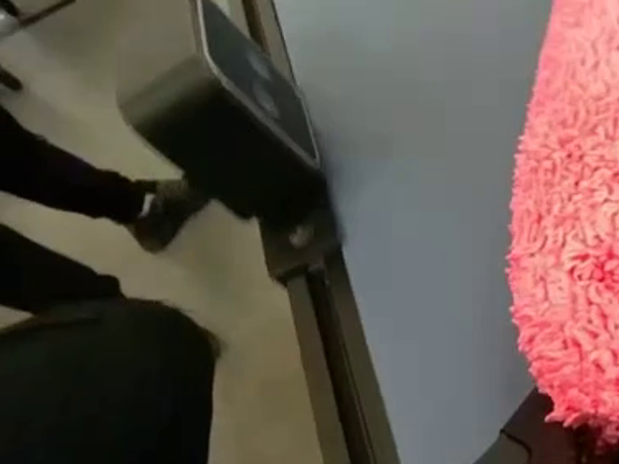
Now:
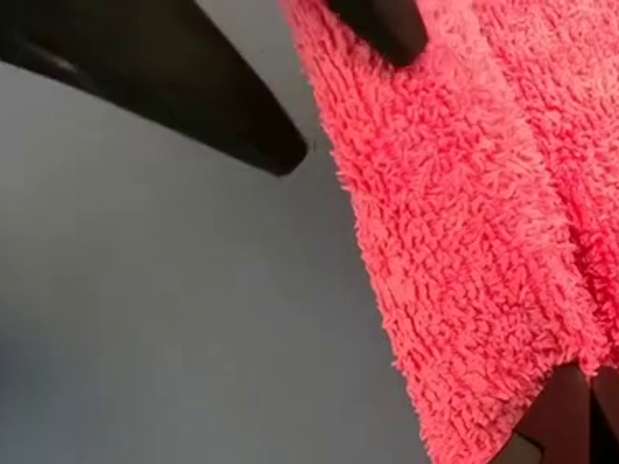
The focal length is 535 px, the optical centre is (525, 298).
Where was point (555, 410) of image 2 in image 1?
on the gripper
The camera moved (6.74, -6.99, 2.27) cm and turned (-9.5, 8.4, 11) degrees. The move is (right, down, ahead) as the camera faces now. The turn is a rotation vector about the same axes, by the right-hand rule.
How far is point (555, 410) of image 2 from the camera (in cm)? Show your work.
Match in image 1: it moves with the camera, so can't triangulate
Depth ≈ 8.2 cm
